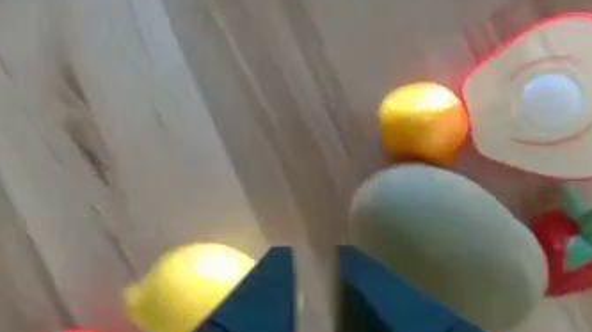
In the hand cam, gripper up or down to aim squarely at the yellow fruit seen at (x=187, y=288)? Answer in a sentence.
Judging by the wrist camera, the tool tip reaches alignment with the yellow fruit seen at (x=187, y=288) by moving down.
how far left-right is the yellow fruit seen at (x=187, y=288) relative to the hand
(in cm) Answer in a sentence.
Compared with the fingertips, the yellow fruit seen at (x=187, y=288) sits off to the side by 3.8cm left.
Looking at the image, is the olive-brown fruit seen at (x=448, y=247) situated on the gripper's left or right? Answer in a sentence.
Compared with the jaws, the olive-brown fruit seen at (x=448, y=247) is off to the right.
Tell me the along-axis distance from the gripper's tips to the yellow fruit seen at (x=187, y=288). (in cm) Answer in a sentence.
In the gripper's forward direction, the gap from the tips to the yellow fruit seen at (x=187, y=288) measures 7.8cm.
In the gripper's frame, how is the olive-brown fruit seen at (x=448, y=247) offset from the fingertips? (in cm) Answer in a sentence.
In the end effector's own frame, reaching the olive-brown fruit seen at (x=448, y=247) takes a move of 4.7cm right, 3.2cm down and 6.6cm forward.
